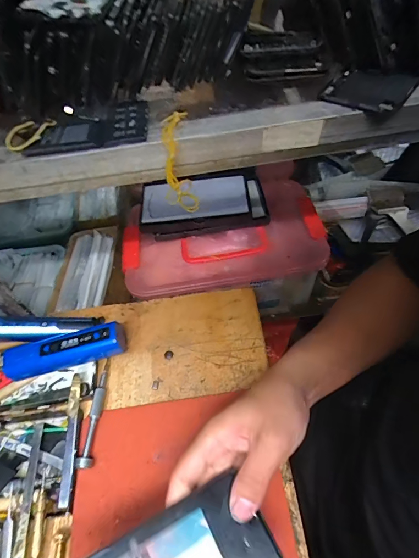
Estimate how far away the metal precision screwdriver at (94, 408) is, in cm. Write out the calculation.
Edge pixels: (105, 361), (84, 469)
Actual size parallel to the image plane ≈ 12.4 cm
Size in pixels = √((105 − 84)² + (469 − 361)²) = 110 px
Focal length ≈ 350 px
Depth = focal length × actual size / size in pixels = 350 × 12.4 / 110 = 39.5 cm
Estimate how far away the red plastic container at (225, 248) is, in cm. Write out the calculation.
Edge pixels: (122, 252), (323, 224)
Actual size parallel to the image plane ≈ 33.1 cm
Size in pixels = √((323 − 122)² + (252 − 224)²) = 203 px
Depth = focal length × actual size / size in pixels = 350 × 33.1 / 203 = 57.1 cm
